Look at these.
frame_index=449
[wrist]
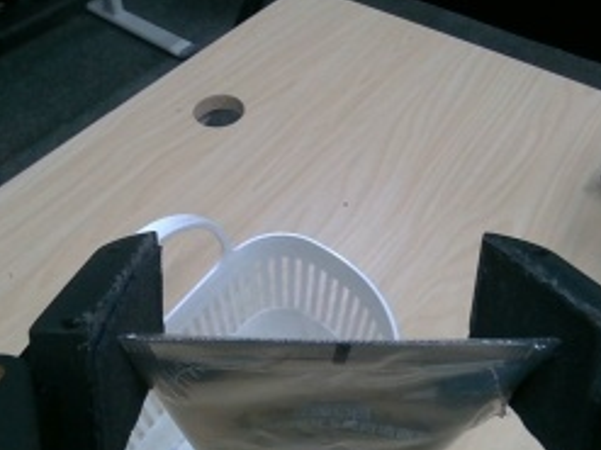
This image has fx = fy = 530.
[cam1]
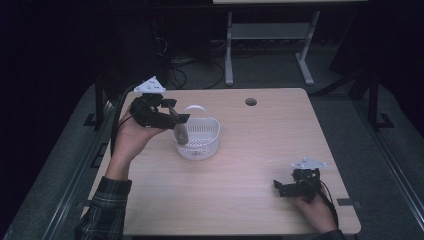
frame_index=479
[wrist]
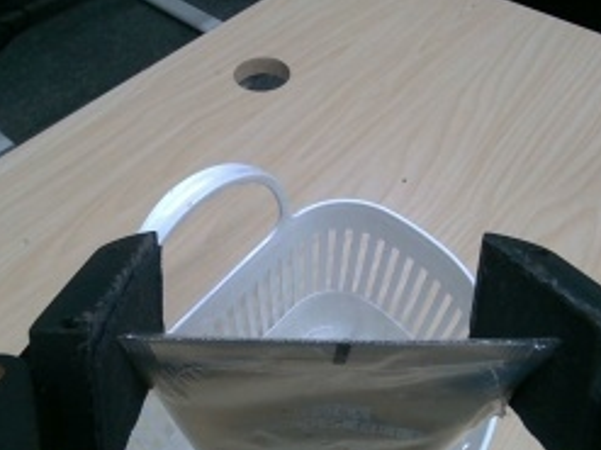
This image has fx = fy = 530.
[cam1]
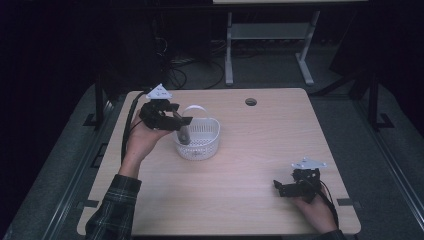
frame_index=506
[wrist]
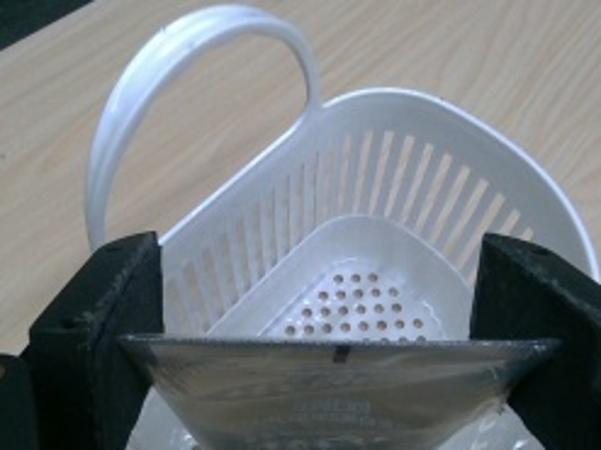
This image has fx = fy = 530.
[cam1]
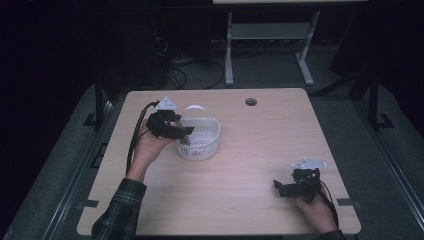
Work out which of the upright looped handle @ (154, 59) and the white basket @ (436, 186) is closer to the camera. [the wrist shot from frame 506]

The upright looped handle.

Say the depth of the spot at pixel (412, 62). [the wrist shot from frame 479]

481 mm.

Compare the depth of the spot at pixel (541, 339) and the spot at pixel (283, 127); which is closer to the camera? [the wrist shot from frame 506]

The spot at pixel (541, 339).

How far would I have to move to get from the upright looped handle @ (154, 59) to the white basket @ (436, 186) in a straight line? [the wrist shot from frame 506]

132 mm.

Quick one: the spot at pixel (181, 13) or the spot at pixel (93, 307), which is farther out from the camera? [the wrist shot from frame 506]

The spot at pixel (181, 13).

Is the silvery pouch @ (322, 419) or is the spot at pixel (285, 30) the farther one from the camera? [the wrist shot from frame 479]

The spot at pixel (285, 30).

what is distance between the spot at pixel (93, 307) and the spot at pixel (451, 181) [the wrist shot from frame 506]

162 mm.

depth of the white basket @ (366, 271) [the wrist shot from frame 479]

272 mm.

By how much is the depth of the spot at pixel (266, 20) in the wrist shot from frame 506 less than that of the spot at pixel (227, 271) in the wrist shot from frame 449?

149 mm.

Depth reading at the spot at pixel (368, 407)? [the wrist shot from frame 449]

75 mm.

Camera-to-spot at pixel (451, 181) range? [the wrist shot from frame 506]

207 mm.

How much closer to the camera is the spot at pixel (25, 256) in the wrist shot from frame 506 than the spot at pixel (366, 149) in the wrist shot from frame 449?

217 mm.

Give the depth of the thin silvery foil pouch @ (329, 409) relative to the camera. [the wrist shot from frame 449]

75 mm.

